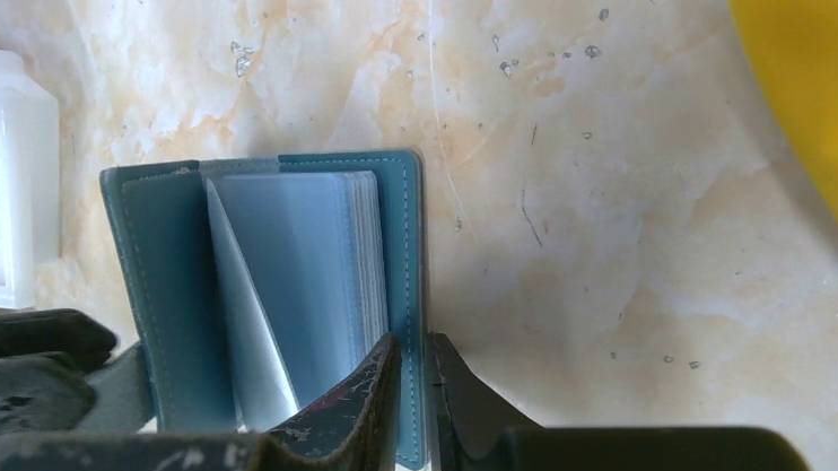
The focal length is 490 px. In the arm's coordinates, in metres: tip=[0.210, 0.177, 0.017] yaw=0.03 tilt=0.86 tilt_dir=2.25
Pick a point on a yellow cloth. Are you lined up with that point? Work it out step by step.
Yellow cloth: at (825, 45)
Going straight down, the gripper lands at: (420, 338)
Gap right in the image ≈ 0.087 m
Gap up in the image ≈ 0.069 m
Image right, in the arm's axes = (cos(yaw), sin(yaw)) = (cos(0.03), sin(0.03)) = (1.000, 0.030)
Image up, in the arm's axes = (-sin(yaw), cos(yaw)) = (-0.030, 1.000)
Move = gap right · image right + gap up · image up = 0.087 · (1.000, 0.030) + 0.069 · (-0.030, 1.000) = (0.085, 0.072) m
Goal = tip + move = (0.210, 0.177) + (0.085, 0.072) = (0.295, 0.249) m
Distance to move = √(0.085² + 0.072²) = 0.111 m
Lined up (within 0.02 m)? 0.111 ≥ 0.02, so no
